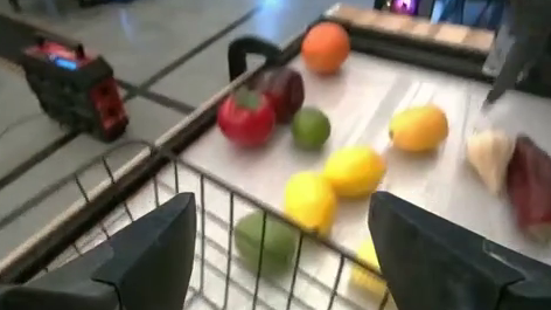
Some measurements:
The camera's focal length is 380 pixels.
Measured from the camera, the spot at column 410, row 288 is 0.1 metres away.
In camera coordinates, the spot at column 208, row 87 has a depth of 2.2 metres.
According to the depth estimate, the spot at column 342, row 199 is 0.4 metres from the camera.
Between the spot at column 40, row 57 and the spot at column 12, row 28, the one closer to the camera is the spot at column 40, row 57.
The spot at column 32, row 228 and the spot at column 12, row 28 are 2.3 metres apart.
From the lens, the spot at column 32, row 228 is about 1.4 metres away.
